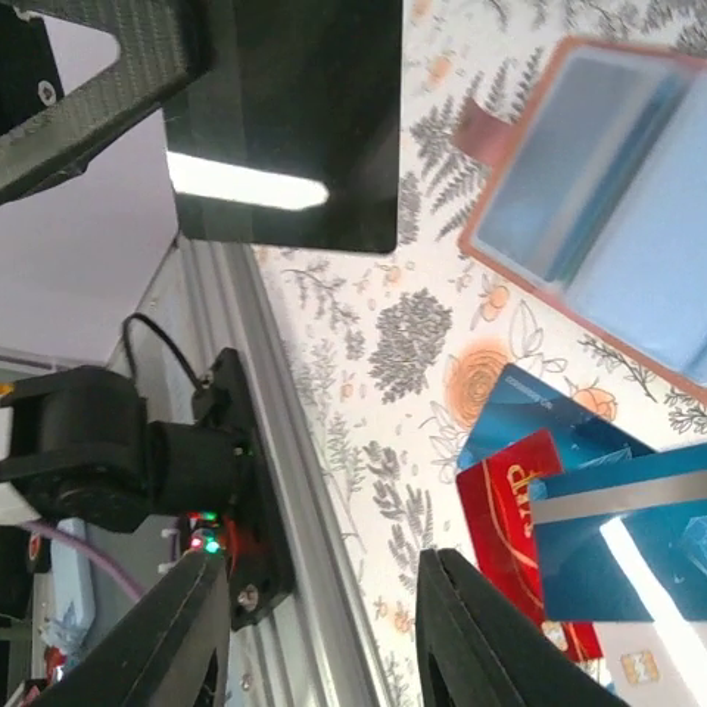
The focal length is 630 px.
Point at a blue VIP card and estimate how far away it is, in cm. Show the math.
Position in the image: (656, 529)
Edge pixels: (643, 457), (676, 619)
Apparent size = sqrt((676 - 643)^2 + (619 - 457)^2) = 165 px
Actual size: about 5.3 cm
Depth = focal length * actual size / apparent size = 630 * 5.3 / 165 = 20.2 cm
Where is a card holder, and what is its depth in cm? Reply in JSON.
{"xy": [690, 170], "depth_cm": 21.7}
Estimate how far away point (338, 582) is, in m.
0.35
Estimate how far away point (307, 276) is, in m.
0.44
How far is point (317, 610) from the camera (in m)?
0.35
